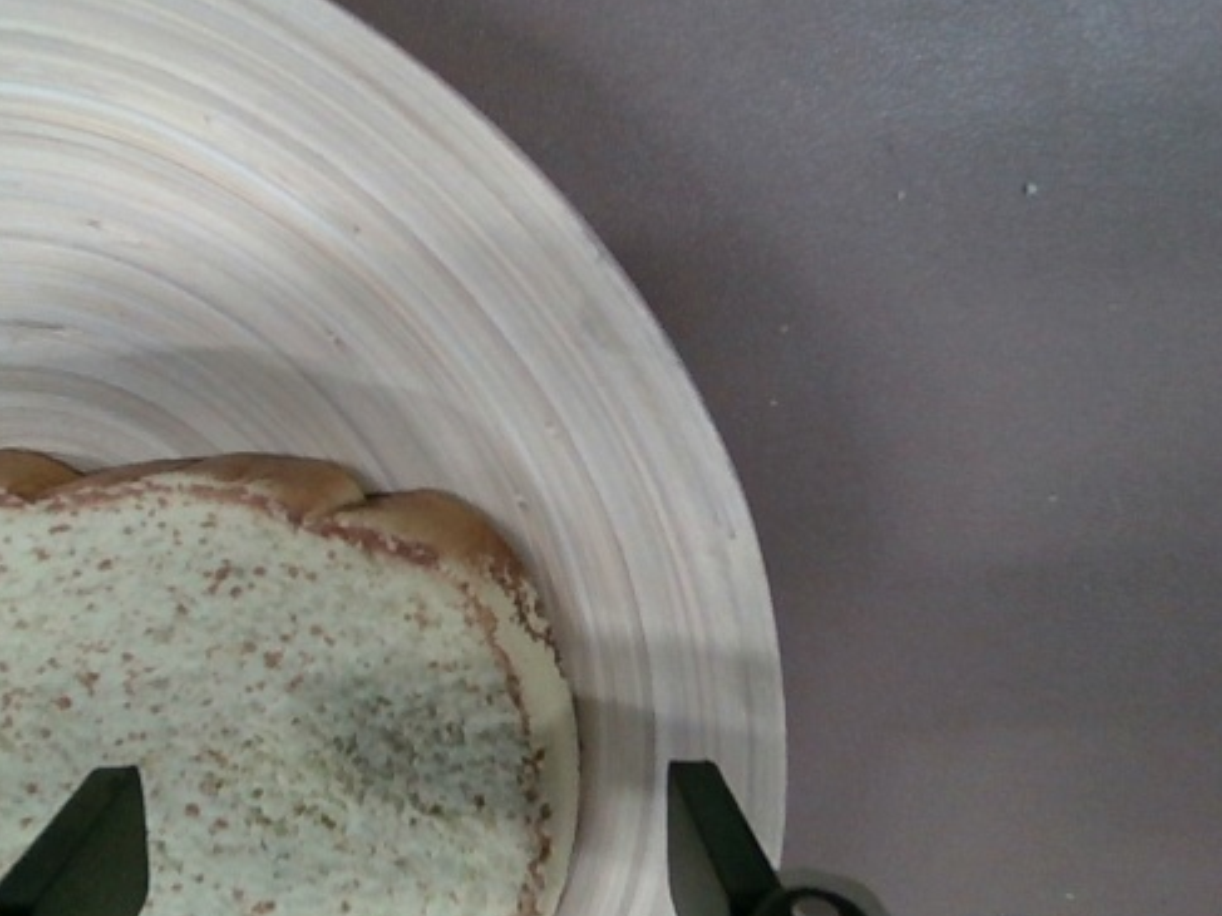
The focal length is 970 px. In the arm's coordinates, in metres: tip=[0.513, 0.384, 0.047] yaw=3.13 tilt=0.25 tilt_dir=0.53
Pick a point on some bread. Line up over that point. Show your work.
Bread: at (317, 658)
Spot straight below the gripper: (416, 767)
Offset right in the image ≈ -0.017 m
Offset up in the image ≈ 0.020 m
Image right, in the arm's axes = (cos(yaw), sin(yaw)) = (cos(3.13), sin(3.13)) = (-1.000, 0.012)
Image up, in the arm's axes = (-sin(yaw), cos(yaw)) = (-0.012, -1.000)
Move = offset right · image right + offset up · image up = -0.017 · (-1.000, 0.012) + 0.020 · (-0.012, -1.000) = (0.017, -0.020) m
Goal = tip + move = (0.513, 0.384) + (0.017, -0.020) = (0.530, 0.364) m
Length of the move = √(0.017² + (-0.020)²) = 0.026 m
Lined up before moving (within 0.02 m)? 0.026 ≥ 0.02, so no
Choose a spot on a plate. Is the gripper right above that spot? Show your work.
Plate: at (26, 169)
Spot straight below the gripper: (416, 767)
Offset right in the image ≈ -0.066 m
Offset up in the image ≈ 0.103 m
Image right, in the arm's axes = (cos(yaw), sin(yaw)) = (cos(3.13), sin(3.13)) = (-1.000, 0.012)
Image up, in the arm's axes = (-sin(yaw), cos(yaw)) = (-0.012, -1.000)
Move = offset right · image right + offset up · image up = -0.066 · (-1.000, 0.012) + 0.103 · (-0.012, -1.000) = (0.065, -0.104) m
Goal = tip + move = (0.513, 0.384) + (0.065, -0.104) = (0.578, 0.280) m
Length of the move = √(0.065² + (-0.104)²) = 0.123 m
Lined up (within 0.02 m)? 0.123 ≥ 0.02, so no
